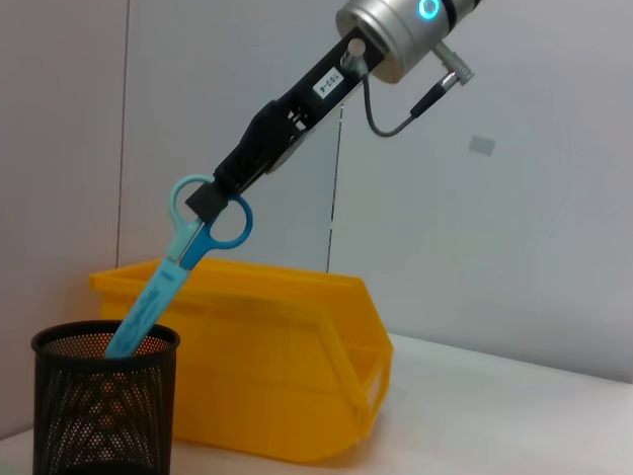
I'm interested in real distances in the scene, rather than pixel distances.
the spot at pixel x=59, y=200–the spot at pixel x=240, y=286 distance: 0.176 m
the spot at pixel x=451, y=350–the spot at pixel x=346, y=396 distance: 0.394 m
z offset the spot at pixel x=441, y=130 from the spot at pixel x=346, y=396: 0.382 m
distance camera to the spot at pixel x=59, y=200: 0.472 m
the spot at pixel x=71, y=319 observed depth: 0.497 m
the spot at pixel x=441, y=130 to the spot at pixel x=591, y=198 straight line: 0.200 m
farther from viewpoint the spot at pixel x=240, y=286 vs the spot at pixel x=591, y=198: the spot at pixel x=591, y=198
